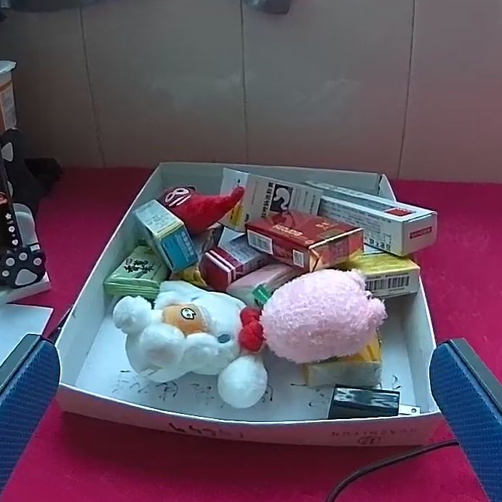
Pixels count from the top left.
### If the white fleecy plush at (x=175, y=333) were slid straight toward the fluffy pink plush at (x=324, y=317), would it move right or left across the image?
Right.

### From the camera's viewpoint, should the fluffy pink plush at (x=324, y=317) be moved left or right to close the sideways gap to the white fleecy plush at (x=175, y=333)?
Left.

